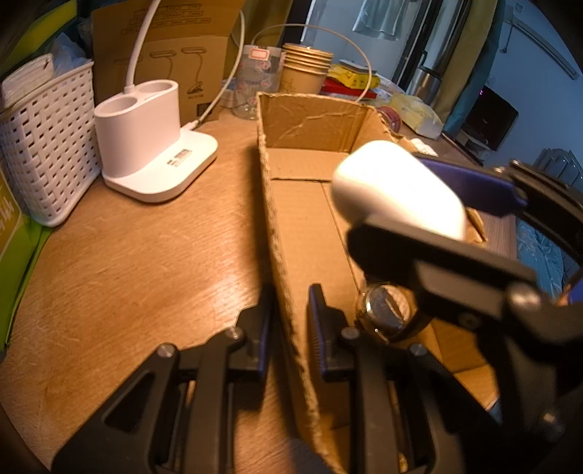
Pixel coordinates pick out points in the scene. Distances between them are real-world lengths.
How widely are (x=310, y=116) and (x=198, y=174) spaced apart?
127 millimetres

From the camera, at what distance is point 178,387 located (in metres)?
0.06

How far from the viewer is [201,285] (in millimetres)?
128

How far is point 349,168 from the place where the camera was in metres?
0.06

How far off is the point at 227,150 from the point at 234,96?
4.11 inches

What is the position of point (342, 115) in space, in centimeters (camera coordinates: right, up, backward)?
(5.8, 12.8, -21.1)

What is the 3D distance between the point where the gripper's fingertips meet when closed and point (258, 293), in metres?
0.02

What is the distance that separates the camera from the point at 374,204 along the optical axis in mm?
61

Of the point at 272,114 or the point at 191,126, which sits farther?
the point at 191,126

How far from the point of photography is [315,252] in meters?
0.16

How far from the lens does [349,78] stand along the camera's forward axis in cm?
37.8

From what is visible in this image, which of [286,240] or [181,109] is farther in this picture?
[181,109]

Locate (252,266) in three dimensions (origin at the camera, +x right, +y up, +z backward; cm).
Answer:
(-2.4, -2.1, -14.4)

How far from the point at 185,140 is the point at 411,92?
66.5cm

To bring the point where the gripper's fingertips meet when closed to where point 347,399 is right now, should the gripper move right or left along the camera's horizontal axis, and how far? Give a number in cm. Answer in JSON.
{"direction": "right", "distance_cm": 3.3}

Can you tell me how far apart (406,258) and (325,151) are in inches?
8.55

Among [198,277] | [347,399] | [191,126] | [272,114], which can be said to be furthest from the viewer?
[191,126]

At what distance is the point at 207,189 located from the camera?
178mm

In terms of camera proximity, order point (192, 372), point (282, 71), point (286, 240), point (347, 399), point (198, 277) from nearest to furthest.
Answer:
1. point (192, 372)
2. point (347, 399)
3. point (198, 277)
4. point (286, 240)
5. point (282, 71)

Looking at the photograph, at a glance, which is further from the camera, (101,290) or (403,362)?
(101,290)

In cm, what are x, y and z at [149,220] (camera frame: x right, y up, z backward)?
(-10.6, 1.1, -14.7)

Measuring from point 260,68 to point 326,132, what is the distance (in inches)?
4.62

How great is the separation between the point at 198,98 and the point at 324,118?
0.15m

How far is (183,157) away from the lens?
0.18m

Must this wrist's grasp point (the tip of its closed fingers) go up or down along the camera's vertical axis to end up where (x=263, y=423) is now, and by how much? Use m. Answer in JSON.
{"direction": "down", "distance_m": 0.065}

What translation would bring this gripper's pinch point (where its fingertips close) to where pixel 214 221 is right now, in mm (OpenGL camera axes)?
(-55, 45, -29)

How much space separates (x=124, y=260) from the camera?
0.12 metres
